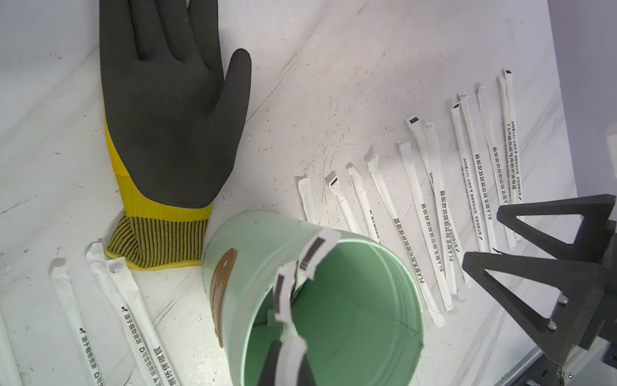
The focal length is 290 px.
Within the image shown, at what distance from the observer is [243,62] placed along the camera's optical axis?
23.8 cm

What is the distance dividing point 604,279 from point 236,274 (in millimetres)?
216

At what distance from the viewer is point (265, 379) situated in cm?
7.6

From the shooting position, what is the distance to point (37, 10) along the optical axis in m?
0.203

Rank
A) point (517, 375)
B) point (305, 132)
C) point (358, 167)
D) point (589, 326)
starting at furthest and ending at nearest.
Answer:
1. point (517, 375)
2. point (358, 167)
3. point (305, 132)
4. point (589, 326)

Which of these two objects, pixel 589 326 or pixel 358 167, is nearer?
pixel 589 326

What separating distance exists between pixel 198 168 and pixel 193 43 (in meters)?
0.098

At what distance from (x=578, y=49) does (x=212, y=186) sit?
62.4 cm

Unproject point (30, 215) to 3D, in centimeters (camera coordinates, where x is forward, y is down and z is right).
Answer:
(20.4, 1.6, -21.1)

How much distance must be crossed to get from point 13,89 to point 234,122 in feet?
0.528

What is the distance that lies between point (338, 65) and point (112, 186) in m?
0.249

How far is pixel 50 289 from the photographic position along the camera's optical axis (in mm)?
211

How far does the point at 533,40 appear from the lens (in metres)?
0.475

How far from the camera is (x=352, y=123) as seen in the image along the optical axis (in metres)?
0.330

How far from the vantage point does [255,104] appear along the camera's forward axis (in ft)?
0.915

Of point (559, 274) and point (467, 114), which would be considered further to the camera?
point (467, 114)

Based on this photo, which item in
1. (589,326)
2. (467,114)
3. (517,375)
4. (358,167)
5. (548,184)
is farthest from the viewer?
(548,184)

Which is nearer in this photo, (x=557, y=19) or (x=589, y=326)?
(x=589, y=326)

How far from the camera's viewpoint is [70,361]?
21.8cm

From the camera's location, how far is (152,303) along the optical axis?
0.797 ft

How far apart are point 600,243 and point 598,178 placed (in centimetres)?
38.1

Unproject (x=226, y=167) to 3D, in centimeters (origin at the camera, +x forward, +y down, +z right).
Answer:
(24.7, -2.0, -7.2)

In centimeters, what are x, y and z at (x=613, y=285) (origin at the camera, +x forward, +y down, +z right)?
(17.9, 5.0, 17.5)
